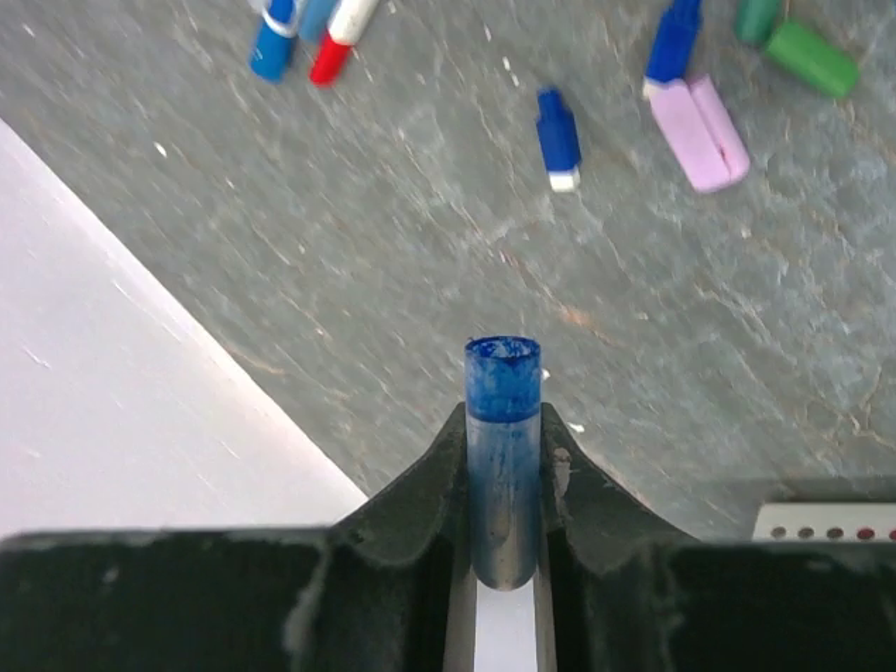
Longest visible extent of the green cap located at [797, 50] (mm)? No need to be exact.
31 millimetres
